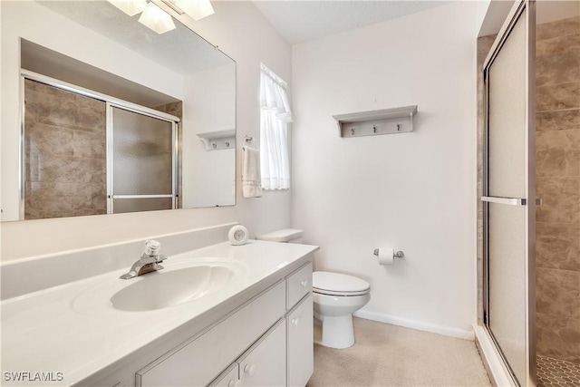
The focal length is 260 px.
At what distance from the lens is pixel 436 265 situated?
76.5 inches

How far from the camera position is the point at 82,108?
92cm

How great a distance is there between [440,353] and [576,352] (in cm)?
79

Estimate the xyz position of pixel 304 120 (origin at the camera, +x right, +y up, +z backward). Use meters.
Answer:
(0.13, 0.66, -2.38)

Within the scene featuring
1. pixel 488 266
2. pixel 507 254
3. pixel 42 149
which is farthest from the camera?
pixel 488 266

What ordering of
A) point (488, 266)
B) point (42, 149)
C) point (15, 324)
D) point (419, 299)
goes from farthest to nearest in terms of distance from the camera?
point (419, 299)
point (488, 266)
point (42, 149)
point (15, 324)

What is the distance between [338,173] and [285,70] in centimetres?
103

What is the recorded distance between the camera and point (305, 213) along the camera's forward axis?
237 cm

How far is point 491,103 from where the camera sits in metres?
1.64

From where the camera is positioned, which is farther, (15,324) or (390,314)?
(390,314)

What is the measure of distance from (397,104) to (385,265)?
1.26 metres

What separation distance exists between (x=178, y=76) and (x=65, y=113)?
22.3 inches

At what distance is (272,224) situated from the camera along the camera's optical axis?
2113 millimetres

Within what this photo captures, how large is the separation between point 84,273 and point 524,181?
1.74m

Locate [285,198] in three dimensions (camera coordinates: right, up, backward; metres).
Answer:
(-0.04, -0.04, -2.32)

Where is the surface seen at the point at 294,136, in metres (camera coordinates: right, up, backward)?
(0.04, 0.53, -2.41)

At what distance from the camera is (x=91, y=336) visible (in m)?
0.54

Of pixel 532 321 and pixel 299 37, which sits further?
pixel 299 37

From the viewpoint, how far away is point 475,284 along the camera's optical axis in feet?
5.98

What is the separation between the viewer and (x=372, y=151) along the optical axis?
6.97ft

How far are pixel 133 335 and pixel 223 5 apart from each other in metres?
1.76

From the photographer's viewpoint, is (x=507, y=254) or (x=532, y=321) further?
(x=507, y=254)

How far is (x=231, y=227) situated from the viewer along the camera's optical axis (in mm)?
1585
